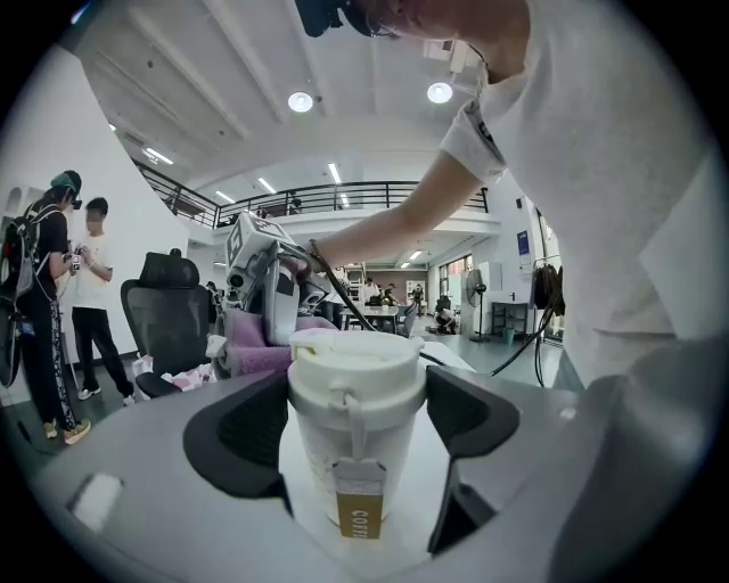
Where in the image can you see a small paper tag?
(359,507)

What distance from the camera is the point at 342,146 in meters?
4.33

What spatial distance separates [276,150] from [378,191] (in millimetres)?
3657

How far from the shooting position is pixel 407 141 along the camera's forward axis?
3.81 meters

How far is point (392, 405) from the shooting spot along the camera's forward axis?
6.1 centimetres

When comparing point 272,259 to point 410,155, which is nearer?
point 272,259

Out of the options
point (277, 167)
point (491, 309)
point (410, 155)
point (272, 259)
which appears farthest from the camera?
point (277, 167)

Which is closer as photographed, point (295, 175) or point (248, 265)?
point (248, 265)

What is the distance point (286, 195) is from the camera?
4.11m

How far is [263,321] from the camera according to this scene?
143 mm

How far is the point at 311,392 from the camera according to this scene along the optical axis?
6.4cm

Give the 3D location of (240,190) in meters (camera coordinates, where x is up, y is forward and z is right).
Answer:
(4.160, 5.820, -5.024)

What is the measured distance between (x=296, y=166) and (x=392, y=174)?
3404 mm

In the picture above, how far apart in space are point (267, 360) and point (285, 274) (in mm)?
104

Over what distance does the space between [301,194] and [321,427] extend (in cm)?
542.9

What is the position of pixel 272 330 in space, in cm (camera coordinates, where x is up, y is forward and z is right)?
(-3.7, 13.8, -7.6)

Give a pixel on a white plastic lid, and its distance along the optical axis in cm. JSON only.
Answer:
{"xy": [355, 392], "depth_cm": 6.1}

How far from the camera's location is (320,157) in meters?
4.63

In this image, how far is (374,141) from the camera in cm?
399.1
